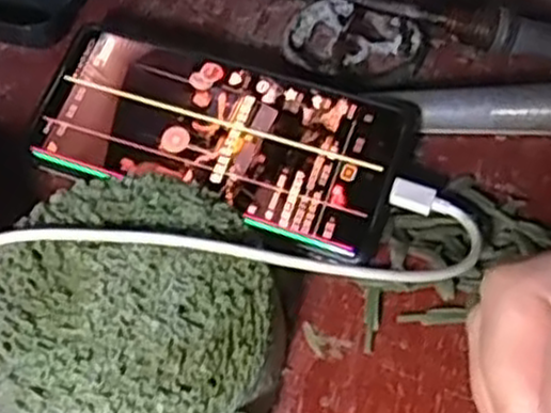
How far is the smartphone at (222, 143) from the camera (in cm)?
36.0
